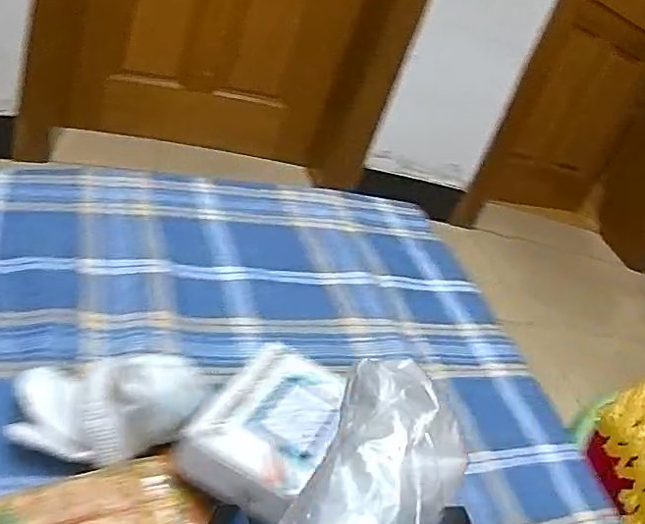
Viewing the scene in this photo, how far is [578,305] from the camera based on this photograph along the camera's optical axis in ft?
5.86

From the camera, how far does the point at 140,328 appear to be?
0.31 m

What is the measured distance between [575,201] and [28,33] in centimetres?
215.9

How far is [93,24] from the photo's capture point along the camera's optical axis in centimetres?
155.1

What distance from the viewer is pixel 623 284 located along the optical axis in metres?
2.07

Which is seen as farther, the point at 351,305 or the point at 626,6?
the point at 626,6

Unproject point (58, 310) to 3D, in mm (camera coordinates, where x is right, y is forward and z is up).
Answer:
(-140, 298, -22)

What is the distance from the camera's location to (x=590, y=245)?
2264mm

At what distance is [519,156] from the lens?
2.19 meters

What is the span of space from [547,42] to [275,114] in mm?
843

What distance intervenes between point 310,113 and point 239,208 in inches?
58.23

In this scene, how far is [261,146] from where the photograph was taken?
6.190ft

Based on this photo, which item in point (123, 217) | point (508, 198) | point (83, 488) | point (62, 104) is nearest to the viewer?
point (83, 488)

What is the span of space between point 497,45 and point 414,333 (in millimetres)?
1454

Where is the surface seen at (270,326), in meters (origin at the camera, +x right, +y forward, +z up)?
(-0.029, 0.339, -0.036)

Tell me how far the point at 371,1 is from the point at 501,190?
3.145 ft

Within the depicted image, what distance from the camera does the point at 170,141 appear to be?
1.82 meters

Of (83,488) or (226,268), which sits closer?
(83,488)

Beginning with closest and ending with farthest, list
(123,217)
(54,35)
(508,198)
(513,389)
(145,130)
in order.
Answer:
(513,389) < (123,217) < (54,35) < (145,130) < (508,198)

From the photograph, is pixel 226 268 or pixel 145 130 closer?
pixel 226 268

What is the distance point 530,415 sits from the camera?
0.34 m

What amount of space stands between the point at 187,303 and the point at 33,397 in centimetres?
11.9

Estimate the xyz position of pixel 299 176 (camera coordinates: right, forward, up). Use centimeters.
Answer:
(-7.1, 187.2, 26.9)
